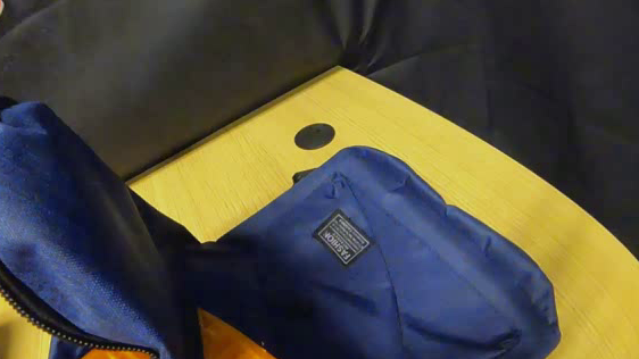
[request] For the spot at (x=376, y=103) and the spot at (x=32, y=26), whose distance to the camera is larger?
[reply] spot at (x=376, y=103)
[request] Which one's nearer, the spot at (x=18, y=75) or the spot at (x=387, y=55)?
[reply] spot at (x=18, y=75)
[request] Tell me how far into the scene the spot at (x=251, y=185) sits, measured from the camera. Report lengths in cm. Number only.
[reply] 42.6
[request] In the actual world, the spot at (x=32, y=26) is how far from the spot at (x=18, y=75)? Report lengths in cm. Number only.
[reply] 7.1
[request] The spot at (x=442, y=81) is further than the spot at (x=497, y=183) by how much? Report lengths in cm. Number only.
[reply] 28.1
[request] What is the true 3D distance from the spot at (x=442, y=81) to the spot at (x=251, y=185)? Report lengths in cm. Number only.
[reply] 41.5
[request] Tell me the distance between the spot at (x=497, y=183) and the spot at (x=387, y=55). Report lengths in cm. Number only.
[reply] 34.0
